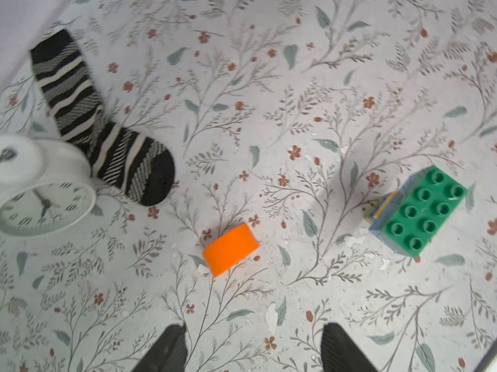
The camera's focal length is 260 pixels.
How wide do my fingers need to spread to hold the half-round brick at 231,248 (cm)?

3.4 cm

i need the depth for the white alarm clock at 45,204
(in cm)

29.0 cm

What's the depth to the sock at 97,124 (cm)?

35.3 cm

